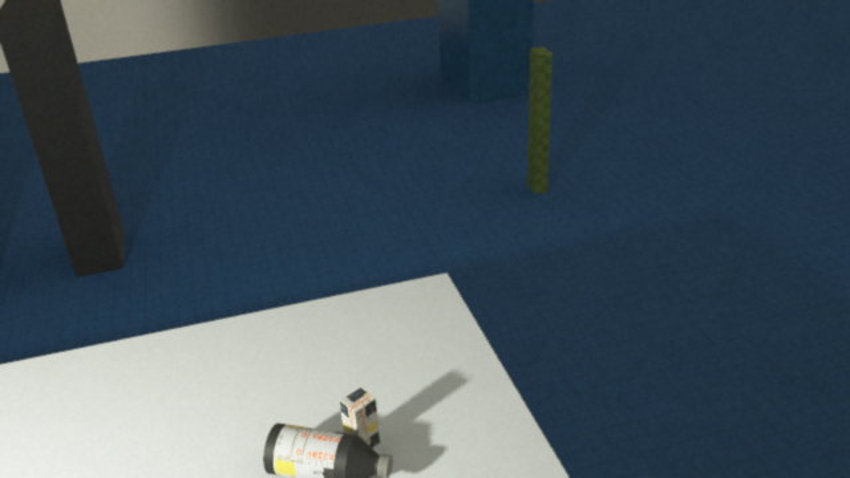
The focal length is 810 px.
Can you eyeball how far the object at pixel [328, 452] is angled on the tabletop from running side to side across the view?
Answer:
14 degrees
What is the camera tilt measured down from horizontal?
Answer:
31 degrees
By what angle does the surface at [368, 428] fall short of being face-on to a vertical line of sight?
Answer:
90 degrees
